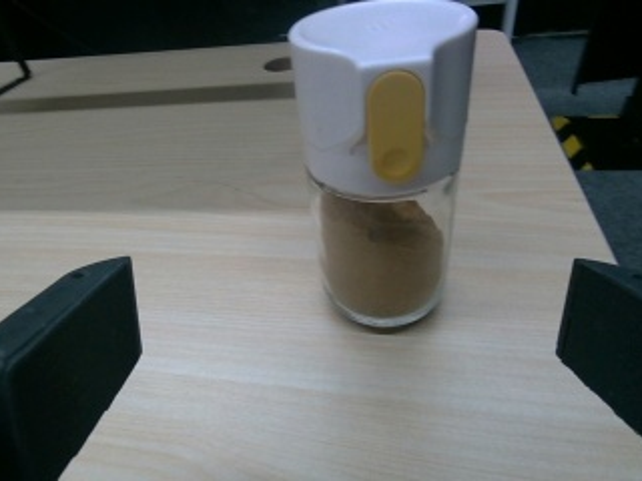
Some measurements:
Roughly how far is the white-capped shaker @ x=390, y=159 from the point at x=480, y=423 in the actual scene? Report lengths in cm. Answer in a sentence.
A string stretched from the white-capped shaker @ x=390, y=159 to the point at x=480, y=423 would measure 9.7cm.
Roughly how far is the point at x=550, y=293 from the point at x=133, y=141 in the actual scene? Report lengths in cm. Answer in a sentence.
A string stretched from the point at x=550, y=293 to the point at x=133, y=141 would measure 31.9cm.
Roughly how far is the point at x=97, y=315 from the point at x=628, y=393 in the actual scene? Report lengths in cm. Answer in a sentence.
A string stretched from the point at x=97, y=315 to the point at x=628, y=393 would measure 9.3cm.
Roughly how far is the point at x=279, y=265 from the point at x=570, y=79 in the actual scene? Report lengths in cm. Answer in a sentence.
A string stretched from the point at x=279, y=265 to the point at x=570, y=79 would measure 192.5cm.
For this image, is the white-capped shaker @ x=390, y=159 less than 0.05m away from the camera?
No.
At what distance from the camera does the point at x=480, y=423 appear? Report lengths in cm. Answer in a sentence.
Measured from the camera, the point at x=480, y=423 is 14.9cm away.
